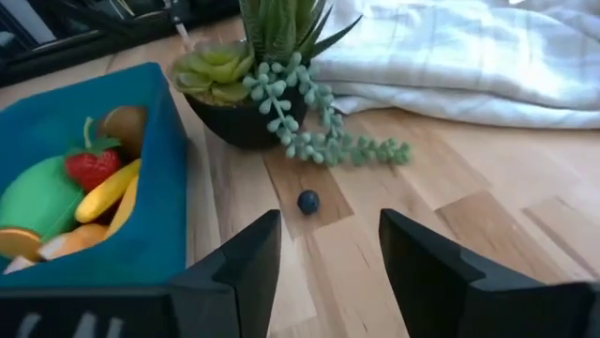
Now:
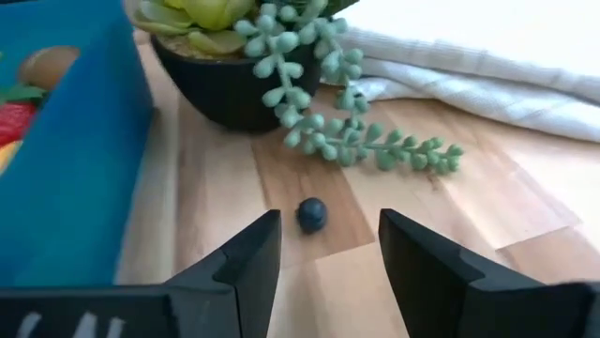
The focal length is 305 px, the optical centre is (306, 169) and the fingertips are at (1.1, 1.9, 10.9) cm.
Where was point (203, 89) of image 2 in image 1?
[225, 125]
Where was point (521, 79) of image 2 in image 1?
[454, 86]
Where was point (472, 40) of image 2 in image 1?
[414, 60]
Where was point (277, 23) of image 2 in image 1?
[271, 75]
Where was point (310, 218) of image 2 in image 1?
[307, 205]
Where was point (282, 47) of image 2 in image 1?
[275, 92]
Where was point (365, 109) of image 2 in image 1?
[339, 124]
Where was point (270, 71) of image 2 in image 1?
[269, 108]
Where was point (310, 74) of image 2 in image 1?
[297, 105]
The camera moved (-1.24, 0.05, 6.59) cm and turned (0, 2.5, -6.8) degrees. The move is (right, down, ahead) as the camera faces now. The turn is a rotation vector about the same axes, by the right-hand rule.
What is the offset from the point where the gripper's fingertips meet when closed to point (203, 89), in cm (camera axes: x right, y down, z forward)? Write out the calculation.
Same point in image 1: (225, 125)
Lens distortion: small
Without the rotation = (225, 125) rotated by (0, -2.5, 6.8) degrees = (216, 114)
Shift in y = 114 − 89 = 25 px
Pixels from centre = 114 − 169 = -55 px
Depth = (focal length × move down − pixels from centre × move ahead) / shift = (305 × 0.05 − (-55) × 6.59) / 25 = (15.25 − (-362.45)) / 25 = 377.7 / 25 = 15.1 cm
Right of the camera = (x − centre x) × depth / focal length = (203 − 306) × 15.1 / 305 = -5.1 cm
Down from the camera = (y − centre y) × depth / focal length = (89 − 169) × 15.1 / 305 = -4.0 cm
Offset = (right, down, depth) − fingertips = (-5.1, -4.0, 15.1) − (1.1, 1.9, 10.9) = (-6.2, -5.9, 4.2) cm
If I closed now, would that point be between the fingertips? no
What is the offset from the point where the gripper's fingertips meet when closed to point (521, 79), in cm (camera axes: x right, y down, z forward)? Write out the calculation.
Same point in image 1: (454, 86)
Lens distortion: small
Without the rotation = (454, 86) rotated by (0, -2.5, 6.8) degrees = (446, 105)
Shift in x = 446 − 521 = -75 px
Pixels from centre = 446 − 306 = 140 px
Depth = (focal length × move right − pixels from centre × move ahead) / shift = (305 × (-1.24) − 140 × 6.59) / (-75) = (-378.2 − 922.6) / (-75) = -1300.8 / (-75) = 17.3 cm
Right of the camera ≈ 12.4 cm
Down from the camera ≈ -5.2 cm
Offset = (right, down, depth) − fingertips = (12.4, -5.2, 17.3) − (1.1, 1.9, 10.9) = (11.3, -7.1, 6.4) cm
If I closed now, would that point be between the fingertips? no
